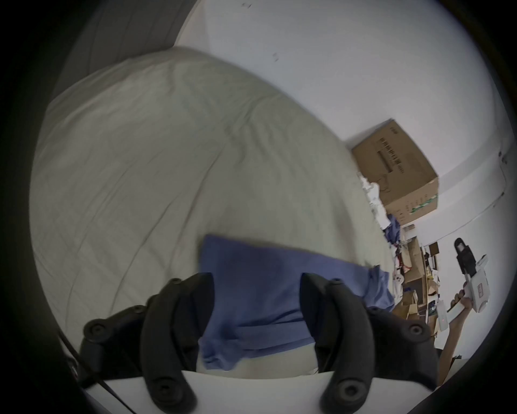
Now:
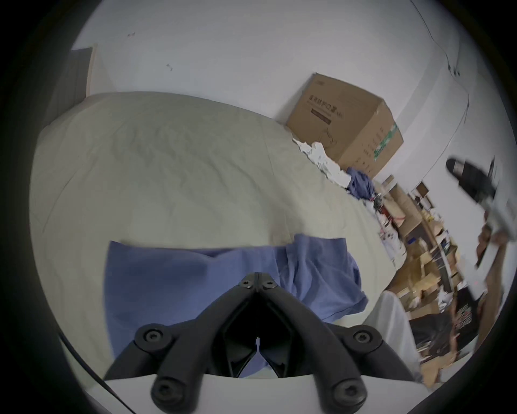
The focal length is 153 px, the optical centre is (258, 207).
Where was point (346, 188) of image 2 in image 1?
[383, 230]
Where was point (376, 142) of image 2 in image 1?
[417, 203]
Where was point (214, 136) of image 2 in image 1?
[321, 159]
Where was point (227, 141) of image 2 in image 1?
[328, 168]
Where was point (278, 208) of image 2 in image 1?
[355, 240]
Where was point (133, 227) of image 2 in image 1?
[298, 238]
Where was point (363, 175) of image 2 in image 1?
[397, 223]
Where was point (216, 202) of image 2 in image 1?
[333, 228]
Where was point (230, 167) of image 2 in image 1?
[335, 198]
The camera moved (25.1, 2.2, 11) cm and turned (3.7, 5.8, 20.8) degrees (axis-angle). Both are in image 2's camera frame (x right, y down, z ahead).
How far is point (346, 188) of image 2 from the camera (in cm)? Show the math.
Same point in image 1: (383, 230)
Lens distortion: too large to triangulate
Depth by eye ≈ 69.1 cm
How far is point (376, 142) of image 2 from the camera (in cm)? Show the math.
Same point in image 1: (417, 203)
Lens distortion: too large to triangulate
Depth by eye ≈ 65.4 cm
